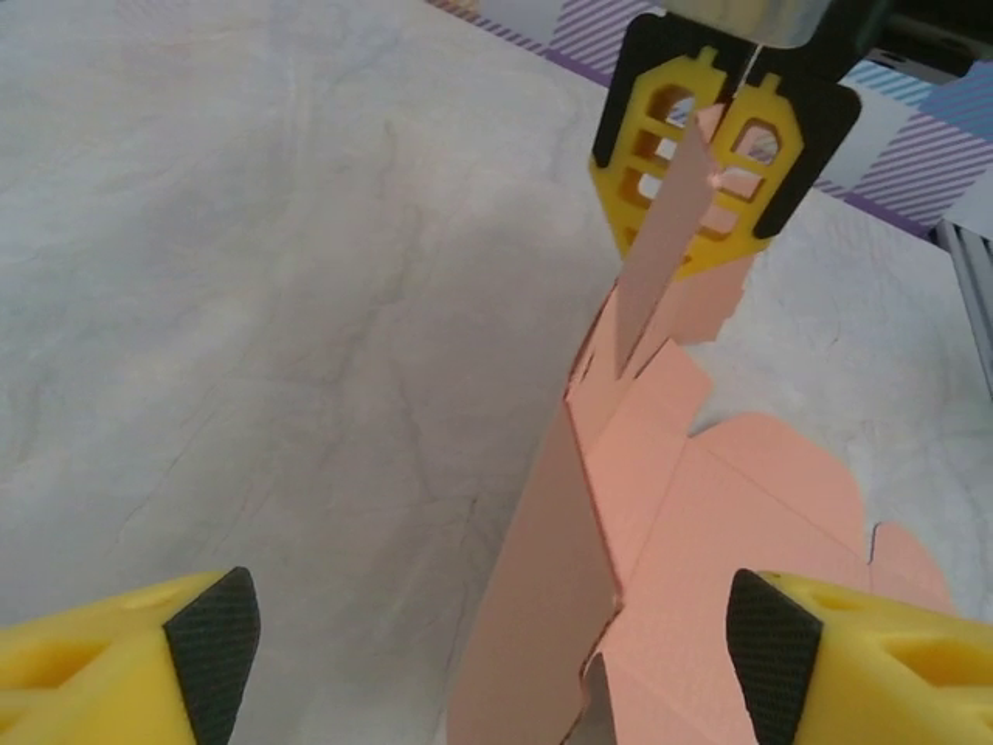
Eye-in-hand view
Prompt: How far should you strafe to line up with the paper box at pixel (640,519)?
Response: Right by 2.5 in

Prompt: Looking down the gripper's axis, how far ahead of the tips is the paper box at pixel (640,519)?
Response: Approx. 5.4 in

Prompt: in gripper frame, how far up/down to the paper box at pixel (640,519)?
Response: Down by 3.8 in

